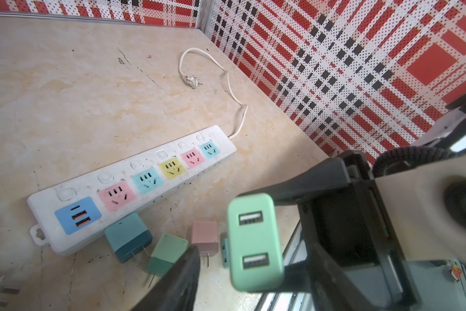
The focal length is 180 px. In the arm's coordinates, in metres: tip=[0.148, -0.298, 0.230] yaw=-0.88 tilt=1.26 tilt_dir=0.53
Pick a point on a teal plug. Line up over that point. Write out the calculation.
Teal plug: pixel (256, 260)
Spot straight below the gripper: (253, 254)
Offset right in the picture ≈ -0.002 m
Offset up in the picture ≈ -0.004 m
Picture right, in the arm's axes = (cos(yaw), sin(yaw)) = (cos(-0.88), sin(-0.88)) = (0.637, -0.771)
Picture up, in the arm's axes = (-sin(yaw), cos(yaw)) = (0.771, 0.637)
Move = offset right × picture right + offset up × picture up = -0.002 × (0.637, -0.771) + (-0.004) × (0.771, 0.637) = (-0.004, -0.001) m
Target = tip + move = (0.148, -0.298) + (-0.004, -0.001) = (0.144, -0.299) m
Length of the move = √((-0.004)² + (-0.001)²) = 0.004 m
Lined up to begin with (within 0.02 m)? 0.004 < 0.02, so yes
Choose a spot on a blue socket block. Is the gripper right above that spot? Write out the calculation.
Blue socket block: pixel (79, 213)
Spot straight below the gripper: (253, 254)
Offset right in the picture ≈ -0.149 m
Offset up in the picture ≈ 0.073 m
Picture right, in the arm's axes = (cos(yaw), sin(yaw)) = (cos(-0.88), sin(-0.88)) = (0.637, -0.771)
Picture up, in the arm's axes = (-sin(yaw), cos(yaw)) = (0.771, 0.637)
Move = offset right × picture right + offset up × picture up = -0.149 × (0.637, -0.771) + 0.073 × (0.771, 0.637) = (-0.039, 0.161) m
Target = tip + move = (0.148, -0.298) + (-0.039, 0.161) = (0.109, -0.137) m
Length of the move = √((-0.039)² + 0.161²) = 0.166 m
Lined up (within 0.02 m)? 0.166 ≥ 0.02, so no
